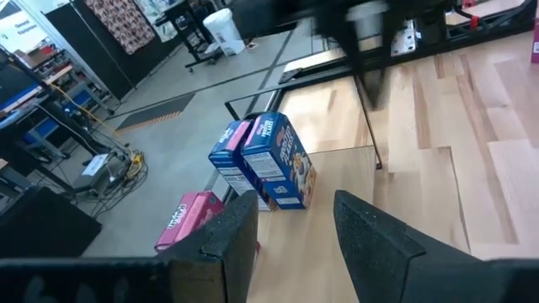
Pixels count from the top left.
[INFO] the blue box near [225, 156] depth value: 34.3 centimeters
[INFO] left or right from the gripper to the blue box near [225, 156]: Left
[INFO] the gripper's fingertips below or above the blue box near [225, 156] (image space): Below
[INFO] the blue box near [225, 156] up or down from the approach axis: Down
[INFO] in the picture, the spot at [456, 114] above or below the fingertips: Above
